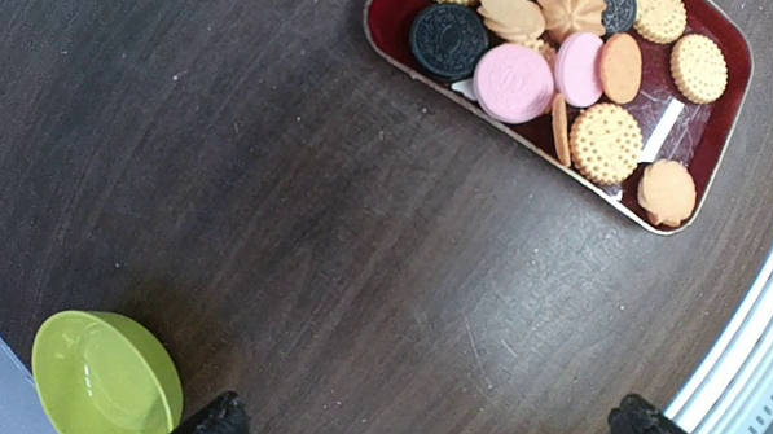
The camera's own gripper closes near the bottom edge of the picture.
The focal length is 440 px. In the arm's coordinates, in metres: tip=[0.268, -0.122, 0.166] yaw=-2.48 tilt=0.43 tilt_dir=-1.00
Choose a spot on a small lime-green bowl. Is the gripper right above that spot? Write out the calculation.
Small lime-green bowl: at (108, 384)
Spot straight below the gripper: (419, 290)
Offset right in the picture: about -0.215 m
Offset up in the picture: about -0.075 m
Picture right, in the arm's axes = (cos(yaw), sin(yaw)) = (cos(-2.48), sin(-2.48)) = (-0.789, -0.614)
Picture up, in the arm's axes = (-sin(yaw), cos(yaw)) = (0.614, -0.789)
Move = offset right * picture right + offset up * picture up = -0.215 * (-0.789, -0.614) + (-0.075) * (0.614, -0.789) = (0.124, 0.191) m
Target = tip + move = (0.268, -0.122) + (0.124, 0.191) = (0.392, 0.069) m
Length of the move = sqrt(0.124^2 + 0.191^2) = 0.228 m
Lined up (within 0.02 m)? 0.228 >= 0.02, so no
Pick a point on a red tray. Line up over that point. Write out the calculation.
Red tray: at (689, 134)
Spot straight below the gripper: (419, 290)
Offset right in the picture: about 0.183 m
Offset up in the picture: about 0.098 m
Picture right, in the arm's axes = (cos(yaw), sin(yaw)) = (cos(-2.48), sin(-2.48)) = (-0.789, -0.614)
Picture up, in the arm's axes = (-sin(yaw), cos(yaw)) = (0.614, -0.789)
Move = offset right * picture right + offset up * picture up = 0.183 * (-0.789, -0.614) + 0.098 * (0.614, -0.789) = (-0.084, -0.190) m
Target = tip + move = (0.268, -0.122) + (-0.084, -0.190) = (0.184, -0.312) m
Length of the move = sqrt((-0.084)^2 + (-0.190)^2) = 0.208 m
Lined up before moving (within 0.02 m)? 0.208 >= 0.02, so no
